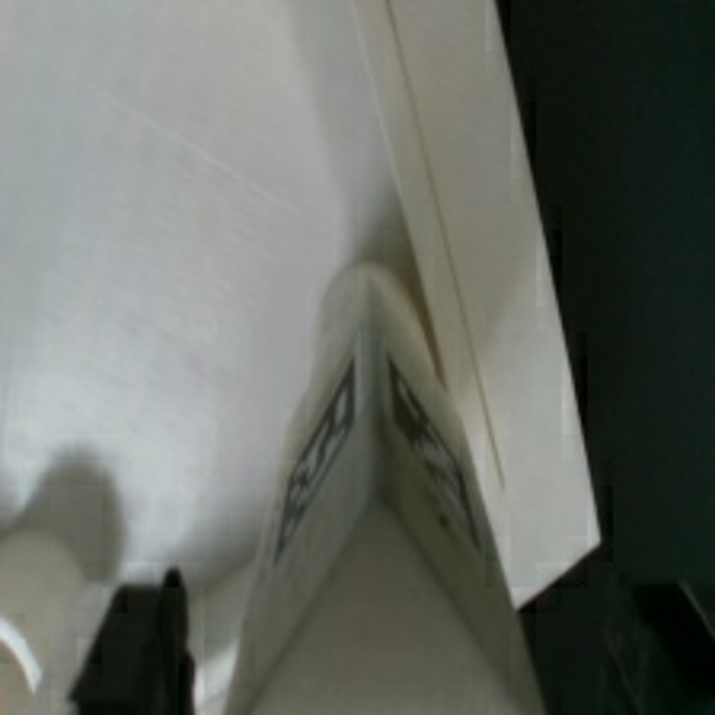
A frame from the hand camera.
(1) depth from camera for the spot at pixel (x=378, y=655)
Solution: approximately 6.1 centimetres
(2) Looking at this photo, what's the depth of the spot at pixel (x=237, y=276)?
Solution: approximately 14.4 centimetres
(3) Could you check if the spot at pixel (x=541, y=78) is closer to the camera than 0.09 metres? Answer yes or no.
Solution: no
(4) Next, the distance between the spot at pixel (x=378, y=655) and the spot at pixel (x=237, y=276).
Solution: approximately 9.7 centimetres
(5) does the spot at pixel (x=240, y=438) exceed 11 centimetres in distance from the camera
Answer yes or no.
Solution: yes
